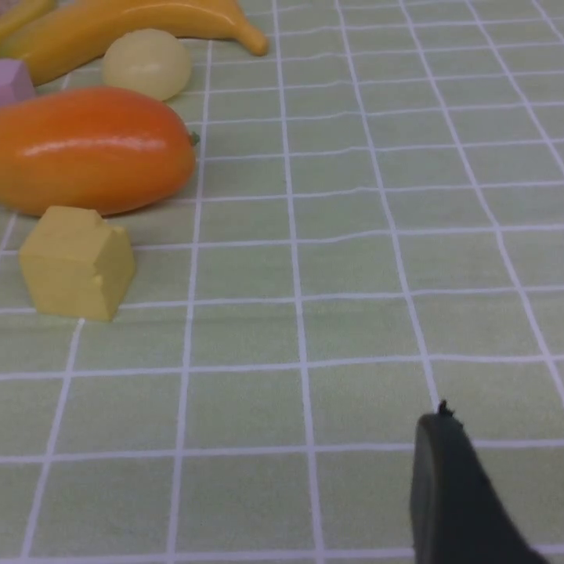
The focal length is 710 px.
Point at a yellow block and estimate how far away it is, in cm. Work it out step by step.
Position in the image: (77, 255)
Endpoints: (19, 256), (135, 270)
Size in pixels = sqrt((135 - 19)^2 + (270 - 256)^2) = 117 px
True size ≈ 5.3 cm
Depth = focal length * true size / size in pixels = 710 * 5.3 / 117 = 32.2 cm
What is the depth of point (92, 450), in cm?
27.1
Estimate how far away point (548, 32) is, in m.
0.485
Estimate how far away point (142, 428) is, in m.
0.277
